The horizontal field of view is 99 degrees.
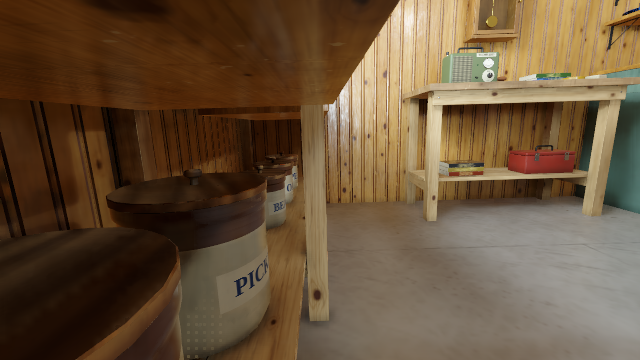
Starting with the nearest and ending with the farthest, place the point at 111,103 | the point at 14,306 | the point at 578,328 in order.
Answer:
the point at 14,306
the point at 111,103
the point at 578,328

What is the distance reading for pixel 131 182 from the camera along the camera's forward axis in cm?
74.8

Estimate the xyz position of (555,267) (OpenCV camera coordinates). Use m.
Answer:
(0.935, 0.347, 1.093)

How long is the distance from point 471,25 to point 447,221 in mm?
1272

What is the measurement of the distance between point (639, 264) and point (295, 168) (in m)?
1.553

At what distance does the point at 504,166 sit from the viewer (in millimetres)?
2040

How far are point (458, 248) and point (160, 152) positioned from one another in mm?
1312

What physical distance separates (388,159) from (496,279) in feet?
3.738

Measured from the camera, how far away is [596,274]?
1036 mm

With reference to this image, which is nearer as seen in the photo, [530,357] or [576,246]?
[530,357]

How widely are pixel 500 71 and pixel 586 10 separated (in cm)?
65.2

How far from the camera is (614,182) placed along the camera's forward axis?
179.5 cm

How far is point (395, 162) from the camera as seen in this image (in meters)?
2.029

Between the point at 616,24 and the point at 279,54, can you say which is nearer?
the point at 279,54

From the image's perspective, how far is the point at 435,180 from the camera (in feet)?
5.240

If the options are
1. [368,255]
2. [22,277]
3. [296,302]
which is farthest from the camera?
[368,255]

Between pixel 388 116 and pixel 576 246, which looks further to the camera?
pixel 388 116

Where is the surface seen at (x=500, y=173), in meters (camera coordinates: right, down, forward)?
(1.139, -0.041, 1.738)

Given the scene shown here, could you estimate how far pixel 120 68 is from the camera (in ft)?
0.649

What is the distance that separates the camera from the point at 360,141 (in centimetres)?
199.9

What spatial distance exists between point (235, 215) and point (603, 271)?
1402 mm

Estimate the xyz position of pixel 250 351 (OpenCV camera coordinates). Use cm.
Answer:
(-11.4, 28.2, 45.2)

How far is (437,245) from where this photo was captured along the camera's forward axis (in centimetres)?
132.0
